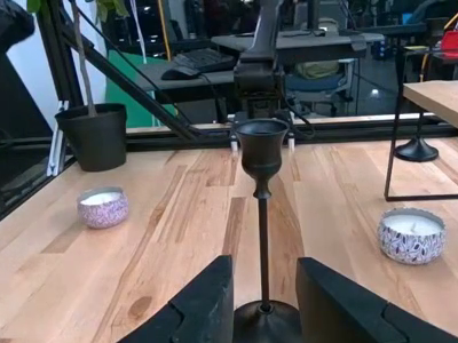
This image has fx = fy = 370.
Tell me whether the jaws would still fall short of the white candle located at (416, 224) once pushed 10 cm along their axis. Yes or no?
yes
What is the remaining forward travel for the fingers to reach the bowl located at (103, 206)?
approx. 33.3 cm
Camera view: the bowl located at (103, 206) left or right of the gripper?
left
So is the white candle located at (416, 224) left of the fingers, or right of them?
right
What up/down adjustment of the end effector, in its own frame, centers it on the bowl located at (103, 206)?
down 10.5 cm
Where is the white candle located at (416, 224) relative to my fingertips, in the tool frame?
right 16.8 cm / down 9.1 cm / forward 24.5 cm
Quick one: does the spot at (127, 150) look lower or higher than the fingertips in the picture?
higher
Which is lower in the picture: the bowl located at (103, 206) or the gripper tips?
the gripper tips
